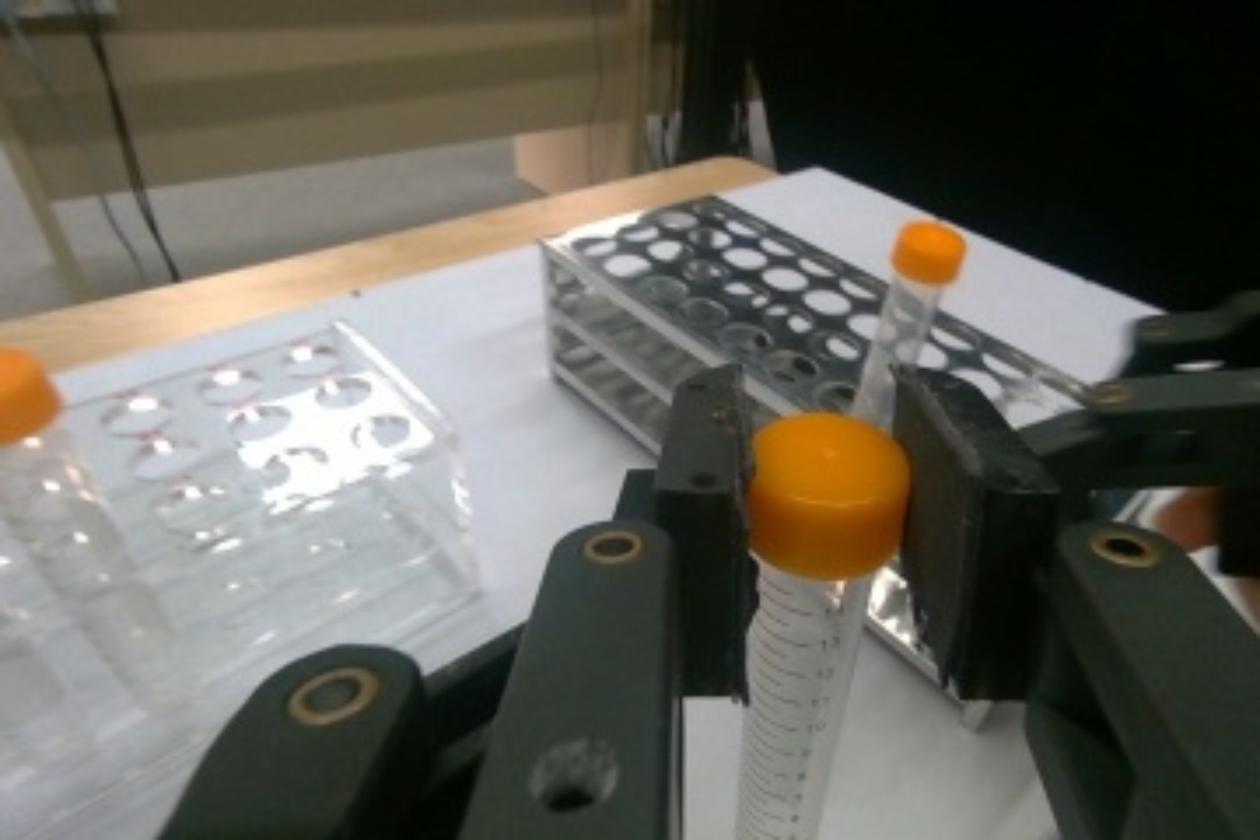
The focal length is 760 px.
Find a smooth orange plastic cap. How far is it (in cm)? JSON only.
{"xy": [29, 393], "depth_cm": 14.9}
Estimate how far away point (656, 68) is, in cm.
177.6
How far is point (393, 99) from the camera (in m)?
1.454
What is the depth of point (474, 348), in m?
0.385
